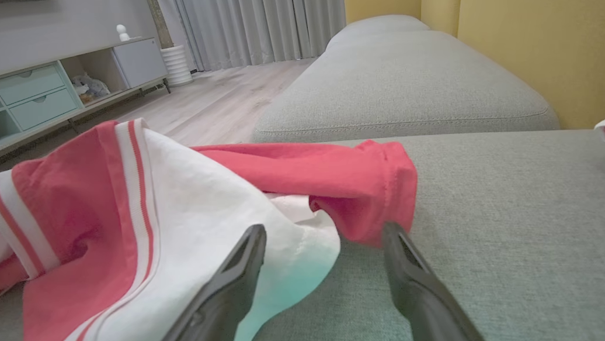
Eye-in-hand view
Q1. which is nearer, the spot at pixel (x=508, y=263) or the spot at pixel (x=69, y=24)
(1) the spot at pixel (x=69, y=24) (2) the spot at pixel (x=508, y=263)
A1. (2)

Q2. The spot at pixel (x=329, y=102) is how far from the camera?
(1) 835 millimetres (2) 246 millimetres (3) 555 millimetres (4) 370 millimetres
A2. (3)

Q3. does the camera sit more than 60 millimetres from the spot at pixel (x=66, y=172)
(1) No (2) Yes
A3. (2)

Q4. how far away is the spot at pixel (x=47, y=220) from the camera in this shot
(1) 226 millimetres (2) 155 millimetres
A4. (2)

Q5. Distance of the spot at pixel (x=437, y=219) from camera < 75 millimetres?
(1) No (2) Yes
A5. (1)

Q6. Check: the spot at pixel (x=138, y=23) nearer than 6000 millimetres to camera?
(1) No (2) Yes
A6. (2)

